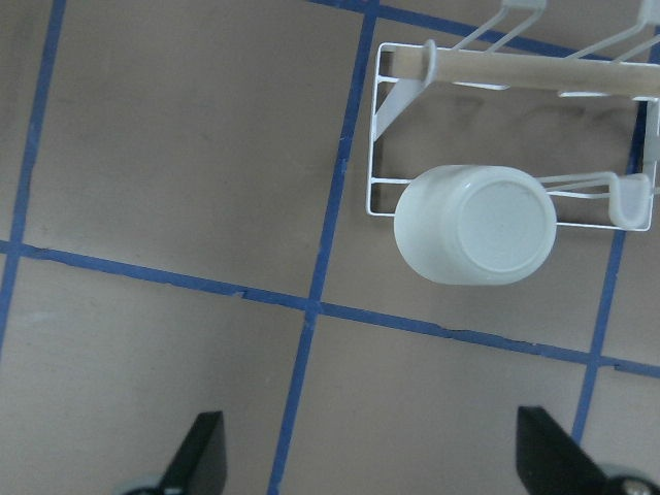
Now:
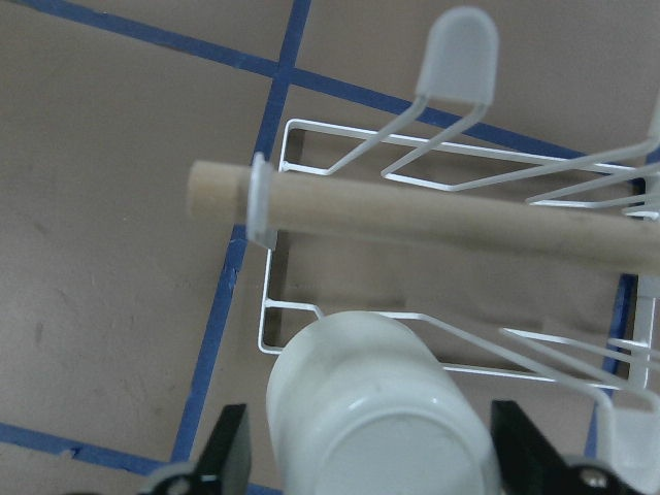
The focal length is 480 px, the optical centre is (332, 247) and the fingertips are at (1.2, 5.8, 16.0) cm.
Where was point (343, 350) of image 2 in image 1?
[457, 171]
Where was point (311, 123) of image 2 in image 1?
[398, 45]
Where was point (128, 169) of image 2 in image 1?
[263, 89]
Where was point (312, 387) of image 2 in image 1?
[445, 188]
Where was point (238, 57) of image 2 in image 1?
[337, 0]
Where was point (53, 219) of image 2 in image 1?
[214, 130]
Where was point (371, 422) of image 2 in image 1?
[486, 187]
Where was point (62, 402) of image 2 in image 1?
[232, 259]
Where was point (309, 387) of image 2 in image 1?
[442, 189]
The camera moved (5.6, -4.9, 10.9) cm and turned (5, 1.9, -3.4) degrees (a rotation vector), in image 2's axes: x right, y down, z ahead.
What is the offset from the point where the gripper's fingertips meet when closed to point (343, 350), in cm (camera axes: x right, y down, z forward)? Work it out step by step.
In image 1: (457, 171)
Lens distortion: small
Without the rotation = (457, 171) rotated by (-5, -1.9, 3.4) degrees = (442, 221)
Parallax in y = 221 - 350 = -129 px
Pixels from centre = 221 - 247 = -26 px
Depth = (focal length * move down - pixels from centre * move ahead) / parallax = (480 * (-4.9) - (-26) * 10.9) / (-129) = (-2352 - (-283.4)) / (-129) = -2068.6 / (-129) = 16.0 cm
Right of the camera = (x - centre x) * depth / focal length = (343 - 332) * 16.0 / 480 = 0.4 cm
Down from the camera = (y - centre y) * depth / focal length = (350 - 247) * 16.0 / 480 = 3.4 cm
Offset = (right, down, depth) - fingertips = (0.4, 3.4, 16.0) - (1.2, 5.8, 16.0) = (-0.8, -2.4, 0.0) cm
Between the fingers? no
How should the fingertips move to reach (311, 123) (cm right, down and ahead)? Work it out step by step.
In image 1: (398, 45)
Lens distortion: small
Without the rotation = (398, 45) rotated by (-5, -1.9, 3.4) degrees = (390, 97)
Parallax in x = 390 - 311 = 79 px
Pixels from centre = 390 - 332 = 58 px
Depth = (focal length * move right - pixels from centre * move ahead) / parallax = (480 * 5.6 - 58 * 10.9) / 79 = (2688 - 632.2) / 79 = 2055.8 / 79 = 26.0 cm
Right of the camera = (x - centre x) * depth / focal length = (311 - 332) * 26.0 / 480 = -1.1 cm
Down from the camera = (y - centre y) * depth / focal length = (123 - 247) * 26.0 / 480 = -6.7 cm
Offset = (right, down, depth) - fingertips = (-1.1, -6.7, 26.0) - (1.2, 5.8, 16.0) = (-2.3, -12.5, 10.0) cm
Between the fingers? no
